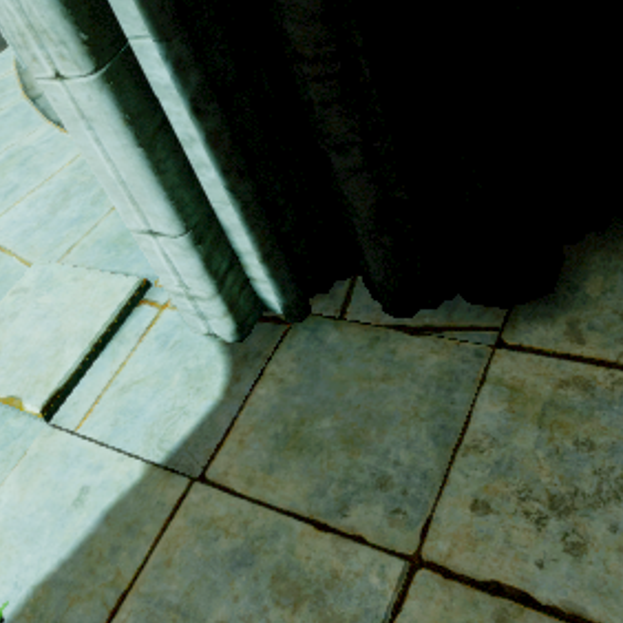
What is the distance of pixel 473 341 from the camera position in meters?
2.57

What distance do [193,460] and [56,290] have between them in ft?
4.37

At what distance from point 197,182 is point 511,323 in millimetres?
1204

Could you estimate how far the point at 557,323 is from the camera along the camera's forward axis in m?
2.48

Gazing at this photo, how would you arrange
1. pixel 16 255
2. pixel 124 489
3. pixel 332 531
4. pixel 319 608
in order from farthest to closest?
pixel 16 255, pixel 124 489, pixel 332 531, pixel 319 608

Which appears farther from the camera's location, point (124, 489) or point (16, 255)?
point (16, 255)

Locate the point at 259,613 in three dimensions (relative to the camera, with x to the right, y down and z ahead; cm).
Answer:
(-16, 86, 210)

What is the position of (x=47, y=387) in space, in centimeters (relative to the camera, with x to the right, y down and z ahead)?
(-113, 32, 293)

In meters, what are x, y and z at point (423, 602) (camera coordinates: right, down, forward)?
(0.29, 0.78, 2.03)

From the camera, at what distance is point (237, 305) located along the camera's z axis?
2799mm

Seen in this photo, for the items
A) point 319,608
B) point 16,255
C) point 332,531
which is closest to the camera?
point 319,608

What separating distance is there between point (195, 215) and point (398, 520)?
121 centimetres

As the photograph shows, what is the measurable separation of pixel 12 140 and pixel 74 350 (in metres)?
2.61

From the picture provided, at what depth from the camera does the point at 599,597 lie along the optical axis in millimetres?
1899

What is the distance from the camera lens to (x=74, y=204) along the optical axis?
159 inches

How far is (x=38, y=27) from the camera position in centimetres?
192

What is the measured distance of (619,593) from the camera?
1894 mm

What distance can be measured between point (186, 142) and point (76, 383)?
1246 millimetres

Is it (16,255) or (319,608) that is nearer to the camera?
(319,608)

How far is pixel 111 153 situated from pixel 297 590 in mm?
1467

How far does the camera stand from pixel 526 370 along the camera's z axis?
2.39 m

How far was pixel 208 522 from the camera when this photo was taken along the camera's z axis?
234cm

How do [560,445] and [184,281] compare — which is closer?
[560,445]
